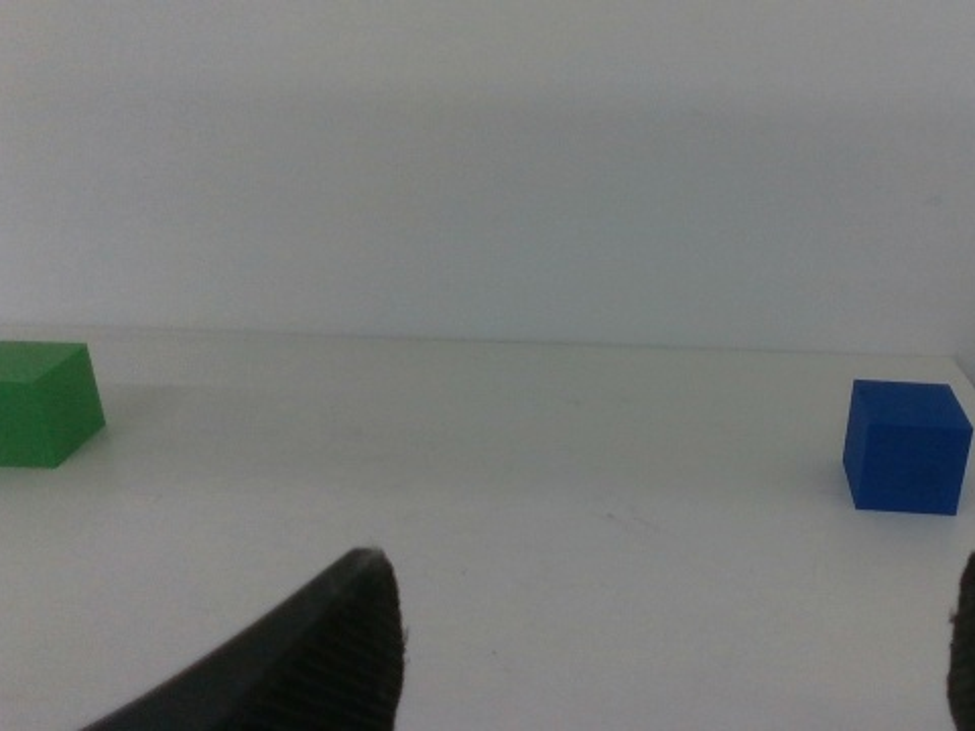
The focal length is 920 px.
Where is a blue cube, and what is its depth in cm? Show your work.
Pixel: (911, 427)
Opposite edges: (904, 510), (911, 384)
Span in the image = sqrt((911 - 904)**2 + (510 - 384)**2) = 126 px
Physical span ~ 6.9 cm
Distance from the camera = focal length * physical span / span in the image = 920 * 6.9 / 126 = 50.4 cm
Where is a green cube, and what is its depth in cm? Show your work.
Pixel: (45, 417)
Opposite edges: (44, 344), (44, 466)
Span in the image = 466 - 344 = 122 px
Physical span ~ 6.8 cm
Distance from the camera = focal length * physical span / span in the image = 920 * 6.8 / 122 = 51.3 cm
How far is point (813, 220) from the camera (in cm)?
65.5
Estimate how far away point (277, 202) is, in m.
0.65
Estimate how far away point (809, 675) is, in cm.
37.0
